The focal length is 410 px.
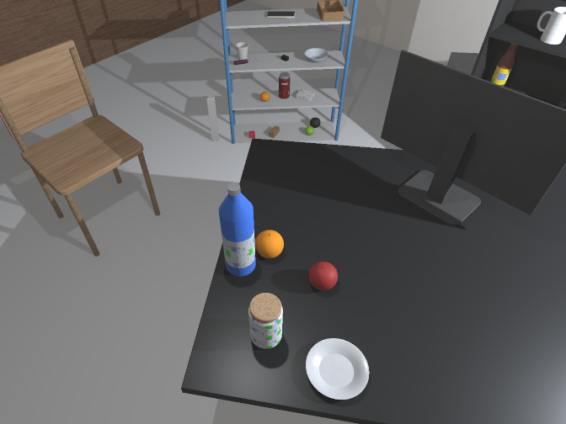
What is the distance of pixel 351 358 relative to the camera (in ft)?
3.35

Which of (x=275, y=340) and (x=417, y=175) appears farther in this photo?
(x=417, y=175)

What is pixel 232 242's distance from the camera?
107.4 cm

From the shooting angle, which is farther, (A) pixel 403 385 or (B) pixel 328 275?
(B) pixel 328 275

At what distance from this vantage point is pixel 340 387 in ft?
3.21

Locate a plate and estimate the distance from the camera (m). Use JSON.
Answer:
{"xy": [337, 368], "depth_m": 1.007}

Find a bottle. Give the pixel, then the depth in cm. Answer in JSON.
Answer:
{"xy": [237, 231], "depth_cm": 104.1}

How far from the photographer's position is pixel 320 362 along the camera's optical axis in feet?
3.33

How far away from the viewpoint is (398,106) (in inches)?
52.68

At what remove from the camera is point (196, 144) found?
2.65 m

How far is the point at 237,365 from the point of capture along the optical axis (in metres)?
1.01

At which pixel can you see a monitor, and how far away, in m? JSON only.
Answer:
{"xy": [475, 139], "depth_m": 1.216}

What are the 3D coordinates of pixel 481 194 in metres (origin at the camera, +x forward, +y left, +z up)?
(1.435, -0.651, 0.057)

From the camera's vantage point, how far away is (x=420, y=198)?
4.607 feet

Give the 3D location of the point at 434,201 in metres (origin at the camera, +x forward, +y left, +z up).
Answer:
(1.395, -0.486, 0.034)

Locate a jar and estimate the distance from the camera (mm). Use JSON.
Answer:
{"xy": [265, 320], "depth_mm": 936}

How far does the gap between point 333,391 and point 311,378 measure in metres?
0.06

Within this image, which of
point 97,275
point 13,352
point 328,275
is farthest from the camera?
point 97,275

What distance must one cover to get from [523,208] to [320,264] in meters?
0.59

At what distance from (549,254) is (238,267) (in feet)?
2.94

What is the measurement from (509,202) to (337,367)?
69.2 cm
